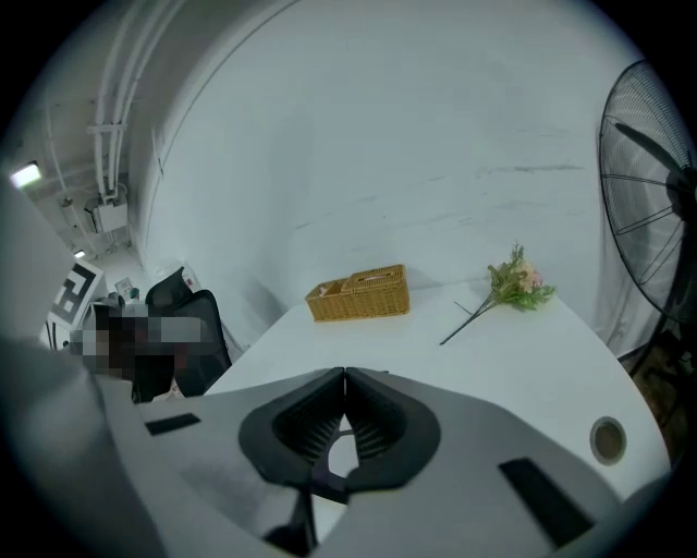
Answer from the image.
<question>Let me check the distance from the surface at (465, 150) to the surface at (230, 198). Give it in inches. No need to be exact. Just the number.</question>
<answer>36</answer>
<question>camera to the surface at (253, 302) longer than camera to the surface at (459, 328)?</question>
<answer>Yes.</answer>
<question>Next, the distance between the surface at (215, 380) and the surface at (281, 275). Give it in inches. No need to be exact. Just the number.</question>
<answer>23</answer>
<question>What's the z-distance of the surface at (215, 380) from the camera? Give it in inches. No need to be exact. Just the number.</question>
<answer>22</answer>
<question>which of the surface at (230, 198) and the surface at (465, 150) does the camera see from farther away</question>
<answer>surface at (230, 198)</answer>
